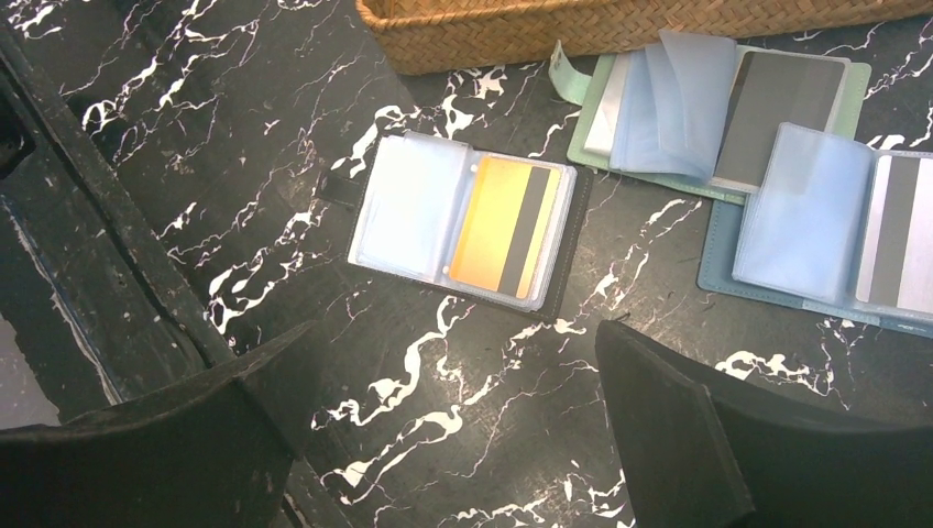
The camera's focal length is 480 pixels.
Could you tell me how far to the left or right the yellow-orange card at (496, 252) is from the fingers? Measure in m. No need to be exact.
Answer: Right by 0.02 m
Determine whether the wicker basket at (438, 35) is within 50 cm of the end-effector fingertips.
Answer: Yep
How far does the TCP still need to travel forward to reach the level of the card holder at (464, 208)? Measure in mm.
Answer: Approximately 158 mm
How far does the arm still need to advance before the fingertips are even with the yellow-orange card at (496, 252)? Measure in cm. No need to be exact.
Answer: Approximately 13 cm
